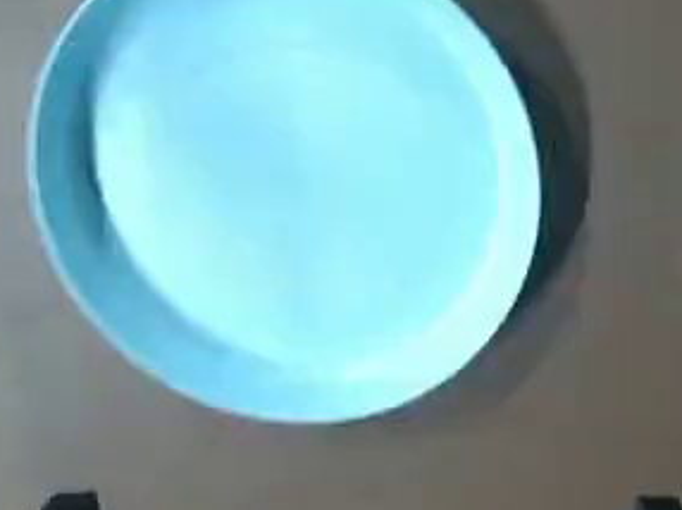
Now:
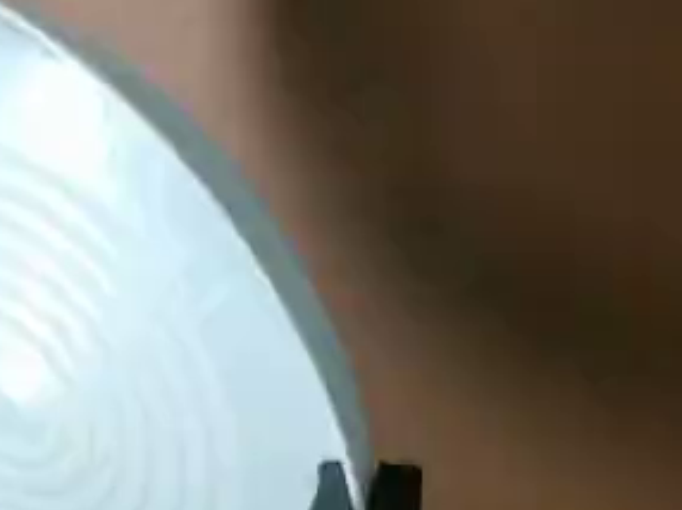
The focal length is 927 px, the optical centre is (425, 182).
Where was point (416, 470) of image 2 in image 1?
on the gripper
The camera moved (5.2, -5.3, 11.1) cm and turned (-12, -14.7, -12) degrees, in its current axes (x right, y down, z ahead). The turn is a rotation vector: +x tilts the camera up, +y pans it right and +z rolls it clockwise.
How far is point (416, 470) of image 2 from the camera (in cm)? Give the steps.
Match in image 1: it moves with the camera, so can't triangulate
Estimated depth ≈ 14.4 cm
